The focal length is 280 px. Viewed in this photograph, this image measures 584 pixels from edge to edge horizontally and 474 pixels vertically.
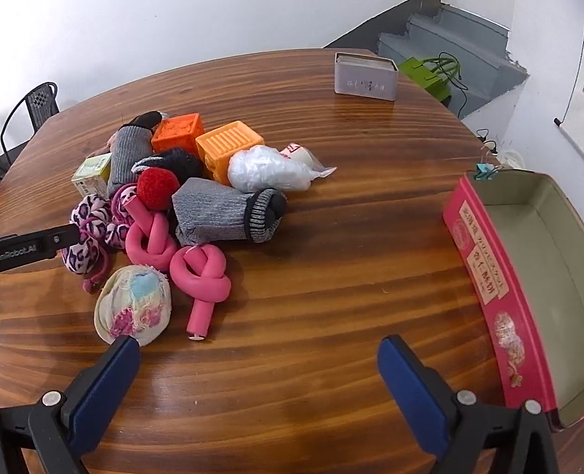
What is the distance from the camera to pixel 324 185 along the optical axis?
0.979 ft

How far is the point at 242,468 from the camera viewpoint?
14.0 centimetres

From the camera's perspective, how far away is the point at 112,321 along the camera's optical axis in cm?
16.4

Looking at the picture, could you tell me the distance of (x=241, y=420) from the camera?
0.162 metres

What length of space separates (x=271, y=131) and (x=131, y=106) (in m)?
0.351

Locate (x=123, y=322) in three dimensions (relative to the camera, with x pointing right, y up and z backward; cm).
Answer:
(-11.6, -5.9, -16.5)

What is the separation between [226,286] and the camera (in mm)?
206

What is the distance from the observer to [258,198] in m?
0.217

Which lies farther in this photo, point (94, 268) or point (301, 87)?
point (301, 87)

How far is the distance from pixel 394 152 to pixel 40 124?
87.39 inches

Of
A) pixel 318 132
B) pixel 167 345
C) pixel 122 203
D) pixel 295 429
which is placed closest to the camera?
pixel 295 429

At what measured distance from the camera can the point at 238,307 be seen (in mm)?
216

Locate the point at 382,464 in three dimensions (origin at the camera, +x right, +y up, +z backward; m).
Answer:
(0.068, -0.151, -0.139)

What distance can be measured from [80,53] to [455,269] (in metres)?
2.327

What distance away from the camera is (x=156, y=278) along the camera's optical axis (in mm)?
185

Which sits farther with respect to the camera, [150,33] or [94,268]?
[150,33]

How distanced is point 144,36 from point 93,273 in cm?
190.1

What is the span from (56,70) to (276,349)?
2425 millimetres

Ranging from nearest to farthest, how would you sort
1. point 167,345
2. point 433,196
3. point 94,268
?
1. point 167,345
2. point 94,268
3. point 433,196

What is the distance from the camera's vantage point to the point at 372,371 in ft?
0.599

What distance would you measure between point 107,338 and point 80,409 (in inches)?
5.57

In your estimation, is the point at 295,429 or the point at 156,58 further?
the point at 156,58

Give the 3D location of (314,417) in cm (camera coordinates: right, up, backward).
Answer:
(1.9, -12.1, -16.3)
